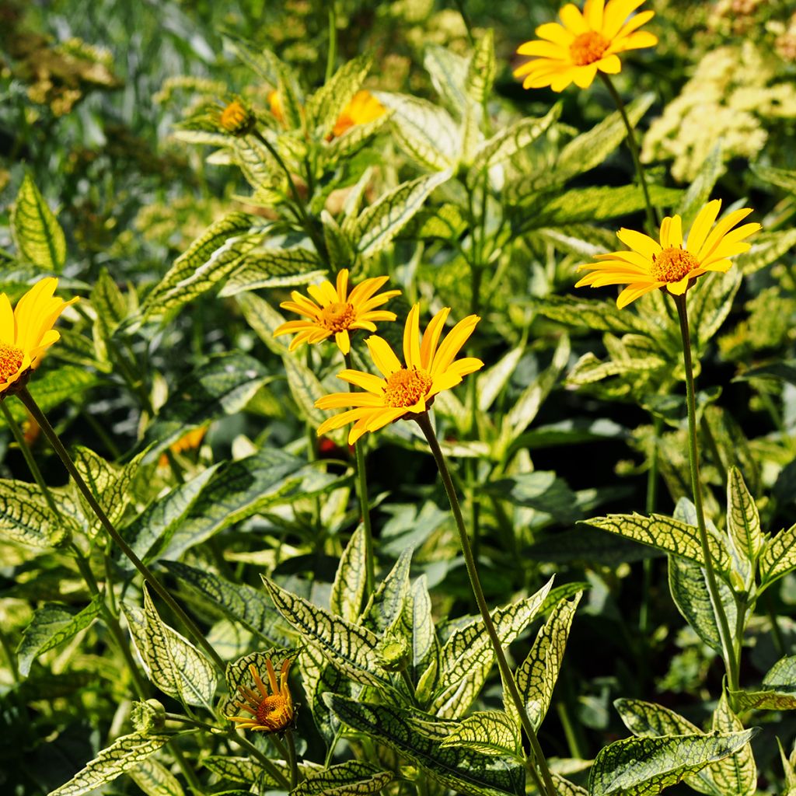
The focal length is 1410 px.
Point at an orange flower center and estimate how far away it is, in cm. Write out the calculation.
Location: (406, 387)
Opposite edges: (385, 399), (429, 375)
Size in the image = √((429 - 385)² + (399 - 375)²) = 50 px
Actual size ≈ 1.7 cm
Depth = focal length · actual size / size in the image = 1410 · 1.7 / 50 = 47.9 cm
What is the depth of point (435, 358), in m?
0.47
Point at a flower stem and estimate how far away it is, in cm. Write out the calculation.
Location: (699, 506)
Opposite edges: (676, 296), (731, 688)
Size in the image = √((731 - 676)² + (688 - 296)²) = 396 px
Actual size ≈ 13.8 cm
Depth = focal length · actual size / size in the image = 1410 · 13.8 / 396 = 49.1 cm
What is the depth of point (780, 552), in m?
0.51
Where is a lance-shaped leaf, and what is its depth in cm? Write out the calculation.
Location: (664, 536)
Opposite edges: (583, 521), (729, 556)
Size in the image = √((729 - 583)² + (556 - 521)²) = 150 px
Actual size ≈ 5.5 cm
Depth = focal length · actual size / size in the image = 1410 · 5.5 / 150 = 51.7 cm
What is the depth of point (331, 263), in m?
0.64
